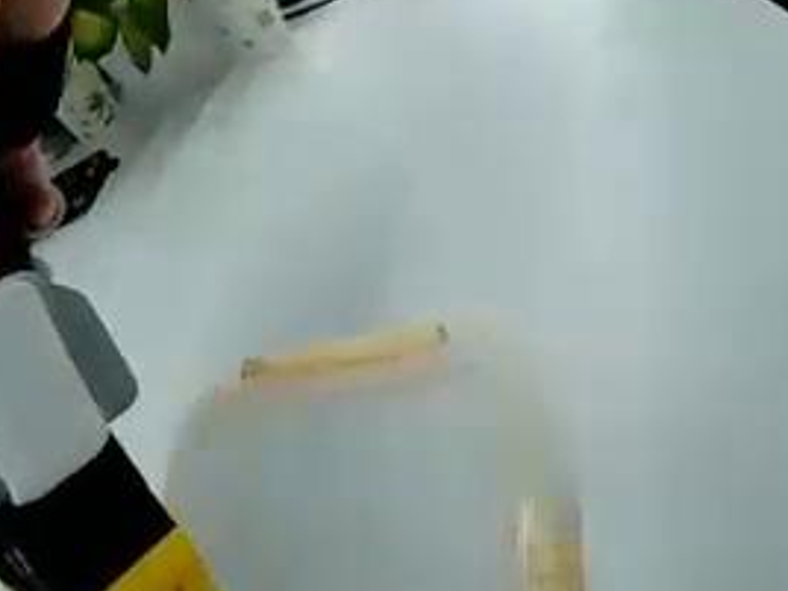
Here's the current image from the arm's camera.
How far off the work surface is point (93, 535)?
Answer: 12.5cm
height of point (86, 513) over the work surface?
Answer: 12.8cm
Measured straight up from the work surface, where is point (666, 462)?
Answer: 0.0cm
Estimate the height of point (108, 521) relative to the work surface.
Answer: 12.4cm
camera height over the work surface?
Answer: 19.3cm
